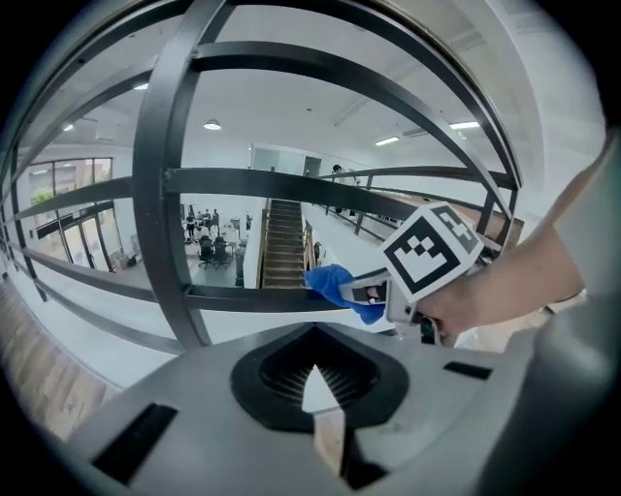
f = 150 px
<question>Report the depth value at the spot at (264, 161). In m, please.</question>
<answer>The depth is 6.476 m.</answer>
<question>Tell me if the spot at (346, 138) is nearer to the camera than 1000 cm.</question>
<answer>Yes.</answer>
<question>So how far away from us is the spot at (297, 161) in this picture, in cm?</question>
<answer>686.3 cm, roughly.</answer>
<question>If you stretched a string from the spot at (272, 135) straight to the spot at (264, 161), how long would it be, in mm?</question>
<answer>Roughly 1998 mm in a straight line.</answer>
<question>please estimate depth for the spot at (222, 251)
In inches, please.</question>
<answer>That's 215.6 in.</answer>
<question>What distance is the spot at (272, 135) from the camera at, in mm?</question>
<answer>Maybe 4669 mm.</answer>
